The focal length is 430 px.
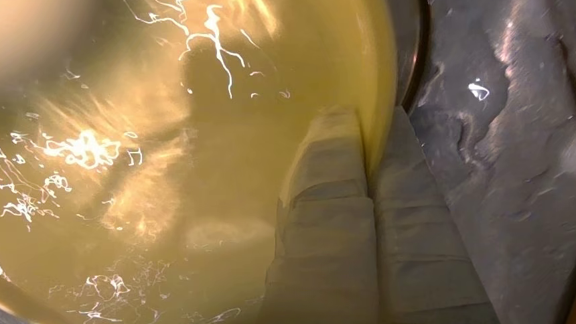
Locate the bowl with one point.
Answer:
[246,141]

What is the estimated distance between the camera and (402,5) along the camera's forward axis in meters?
0.137

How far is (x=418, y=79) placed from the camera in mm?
148

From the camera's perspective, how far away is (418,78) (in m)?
0.148

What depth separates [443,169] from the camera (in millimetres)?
164

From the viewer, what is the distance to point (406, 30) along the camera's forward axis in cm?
14.0
